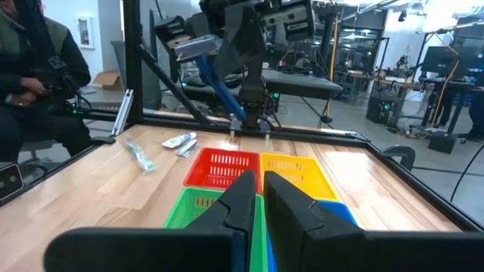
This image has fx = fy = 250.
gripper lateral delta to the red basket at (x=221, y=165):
Left by 5.1 centimetres
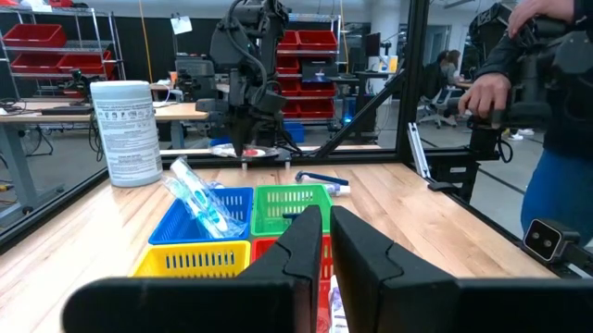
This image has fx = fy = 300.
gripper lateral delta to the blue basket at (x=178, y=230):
Left by 17.0 centimetres
